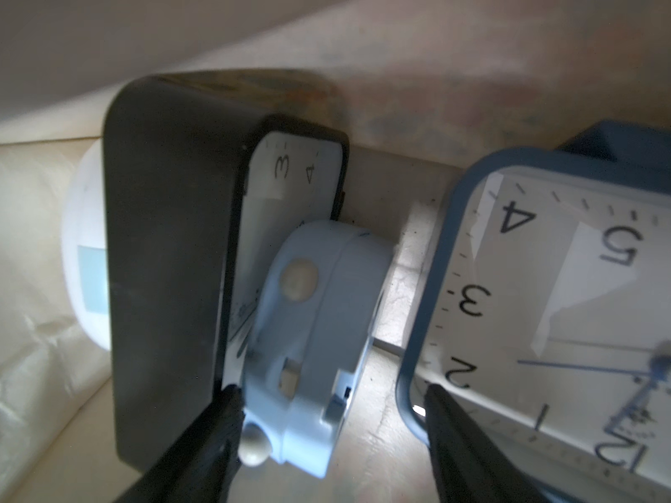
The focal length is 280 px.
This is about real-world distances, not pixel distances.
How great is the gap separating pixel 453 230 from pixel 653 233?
0.167 ft

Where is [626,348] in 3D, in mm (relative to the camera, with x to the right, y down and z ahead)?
(86, 27, 84)

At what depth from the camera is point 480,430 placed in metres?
0.072

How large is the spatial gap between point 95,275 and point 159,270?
0.176ft

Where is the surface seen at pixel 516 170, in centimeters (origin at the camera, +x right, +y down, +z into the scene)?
(5.4, -2.2, 8.3)

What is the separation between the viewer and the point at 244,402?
0.098 m

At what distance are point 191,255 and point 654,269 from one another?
0.128 metres

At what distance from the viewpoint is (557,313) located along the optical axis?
87 millimetres

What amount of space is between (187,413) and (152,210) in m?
0.060

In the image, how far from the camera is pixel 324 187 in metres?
0.132

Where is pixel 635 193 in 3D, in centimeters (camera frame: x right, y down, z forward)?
(8.1, -1.4, 7.6)

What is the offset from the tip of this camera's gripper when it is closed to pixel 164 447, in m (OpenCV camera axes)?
(-0.058, 0.013, 0.000)

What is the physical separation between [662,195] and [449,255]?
54mm

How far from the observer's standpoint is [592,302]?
8.4 centimetres

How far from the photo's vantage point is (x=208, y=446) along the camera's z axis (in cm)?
7.2

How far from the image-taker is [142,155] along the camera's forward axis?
0.074 meters

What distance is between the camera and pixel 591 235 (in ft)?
0.265

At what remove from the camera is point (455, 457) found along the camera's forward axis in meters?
0.075

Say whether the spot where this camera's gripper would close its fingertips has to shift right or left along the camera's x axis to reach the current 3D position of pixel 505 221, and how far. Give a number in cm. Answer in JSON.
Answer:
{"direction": "right", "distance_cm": 5.2}

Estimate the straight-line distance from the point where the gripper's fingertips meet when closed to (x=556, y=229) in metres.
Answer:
0.086

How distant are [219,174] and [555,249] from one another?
9.7 centimetres
